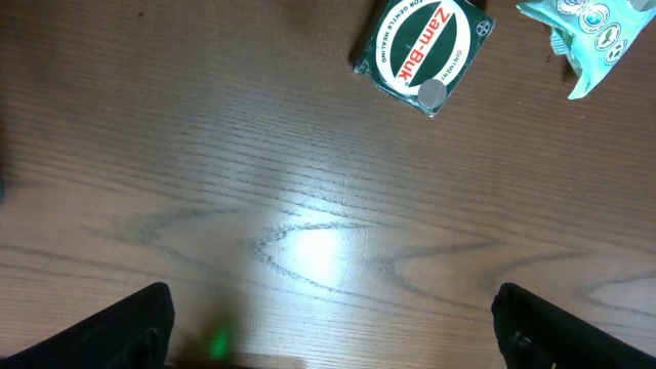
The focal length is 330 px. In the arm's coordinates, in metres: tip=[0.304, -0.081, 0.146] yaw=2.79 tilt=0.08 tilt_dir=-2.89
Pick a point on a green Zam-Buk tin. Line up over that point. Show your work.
Green Zam-Buk tin: pixel (428, 34)
Spot straight below the gripper: (316, 143)
Offset right in the image ≈ 0.063 m
Offset up in the image ≈ 0.072 m
Image right, in the arm's axes = (cos(yaw), sin(yaw)) = (cos(2.79), sin(2.79)) = (-0.939, 0.344)
Image up, in the arm's axes = (-sin(yaw), cos(yaw)) = (-0.344, -0.939)
Move = offset right · image right + offset up · image up = 0.063 · (-0.939, 0.344) + 0.072 · (-0.344, -0.939) = (-0.084, -0.046) m
New position = tip + move = (0.304, -0.081) + (-0.084, -0.046) = (0.220, -0.127) m
Length of the move = √((-0.084)² + (-0.046)²) = 0.096 m
Lined up before the move (within 0.02 m)? 0.096 ≥ 0.02, so no
